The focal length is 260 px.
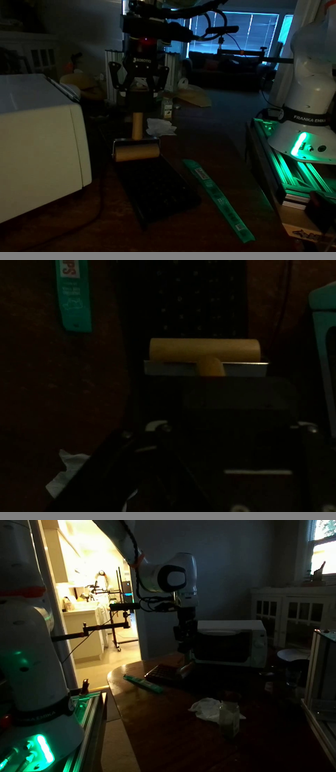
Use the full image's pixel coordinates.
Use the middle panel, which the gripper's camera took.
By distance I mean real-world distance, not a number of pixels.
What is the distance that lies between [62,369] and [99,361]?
0.05 m

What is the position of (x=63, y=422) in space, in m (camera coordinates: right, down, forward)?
(-0.137, 0.049, 0.341)

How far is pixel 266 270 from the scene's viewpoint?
300 mm

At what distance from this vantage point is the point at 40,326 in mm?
307

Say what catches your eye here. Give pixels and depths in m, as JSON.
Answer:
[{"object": "keyboard", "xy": [187, 300], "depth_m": 0.290}, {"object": "cylinder", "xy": [205, 348], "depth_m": 0.206}]

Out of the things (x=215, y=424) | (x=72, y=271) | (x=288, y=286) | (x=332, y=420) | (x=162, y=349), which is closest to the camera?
(x=215, y=424)

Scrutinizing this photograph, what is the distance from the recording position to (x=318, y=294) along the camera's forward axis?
0.27m

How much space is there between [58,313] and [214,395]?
0.24 metres

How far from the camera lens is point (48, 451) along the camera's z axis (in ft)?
1.15

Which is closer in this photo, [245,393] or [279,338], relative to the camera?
[245,393]

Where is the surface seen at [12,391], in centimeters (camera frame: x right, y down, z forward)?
(-19.5, 0.7, 32.6)

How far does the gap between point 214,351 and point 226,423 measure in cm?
9.3

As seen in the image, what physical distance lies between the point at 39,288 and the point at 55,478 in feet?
0.81

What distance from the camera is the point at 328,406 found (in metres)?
0.33

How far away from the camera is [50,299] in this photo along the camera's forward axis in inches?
11.76

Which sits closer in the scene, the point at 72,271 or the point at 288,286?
the point at 72,271

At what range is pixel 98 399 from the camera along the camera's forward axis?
1.097 feet

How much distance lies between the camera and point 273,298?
30.9 cm
